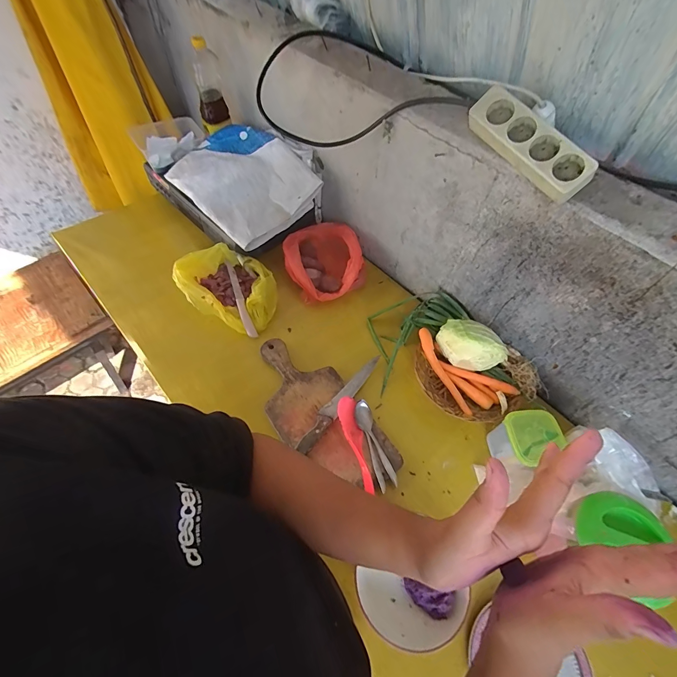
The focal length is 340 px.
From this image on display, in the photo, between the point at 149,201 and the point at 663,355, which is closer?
the point at 663,355

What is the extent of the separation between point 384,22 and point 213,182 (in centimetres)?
49.7

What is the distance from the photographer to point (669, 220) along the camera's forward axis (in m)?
0.463

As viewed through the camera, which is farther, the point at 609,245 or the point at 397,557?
the point at 609,245

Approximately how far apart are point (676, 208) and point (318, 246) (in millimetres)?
710

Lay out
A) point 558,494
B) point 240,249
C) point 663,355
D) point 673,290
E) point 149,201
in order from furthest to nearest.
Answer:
point 149,201 > point 240,249 > point 663,355 > point 673,290 > point 558,494

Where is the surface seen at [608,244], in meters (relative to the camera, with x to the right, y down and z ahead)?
(0.402, -0.140, 0.511)

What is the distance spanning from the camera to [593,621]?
18.0 centimetres

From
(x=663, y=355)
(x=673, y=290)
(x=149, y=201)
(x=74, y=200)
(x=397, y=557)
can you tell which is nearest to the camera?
(x=397, y=557)

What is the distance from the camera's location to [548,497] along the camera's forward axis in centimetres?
22.5

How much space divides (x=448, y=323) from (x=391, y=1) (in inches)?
23.61

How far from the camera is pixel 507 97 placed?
20.63 inches

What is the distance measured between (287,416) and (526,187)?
0.581 meters

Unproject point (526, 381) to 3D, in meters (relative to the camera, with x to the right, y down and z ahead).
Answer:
(0.395, 0.090, 0.722)

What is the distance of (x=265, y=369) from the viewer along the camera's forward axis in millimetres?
759

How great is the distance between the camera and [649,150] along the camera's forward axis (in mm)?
510

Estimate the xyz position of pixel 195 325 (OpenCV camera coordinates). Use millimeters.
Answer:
(-346, -32, 832)

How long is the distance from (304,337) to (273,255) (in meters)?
0.269

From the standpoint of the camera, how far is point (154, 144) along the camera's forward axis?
1.004 meters

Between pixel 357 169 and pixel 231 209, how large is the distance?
32.2cm

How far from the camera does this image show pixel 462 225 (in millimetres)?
679

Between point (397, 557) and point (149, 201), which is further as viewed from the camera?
point (149, 201)

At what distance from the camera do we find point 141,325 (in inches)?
32.67
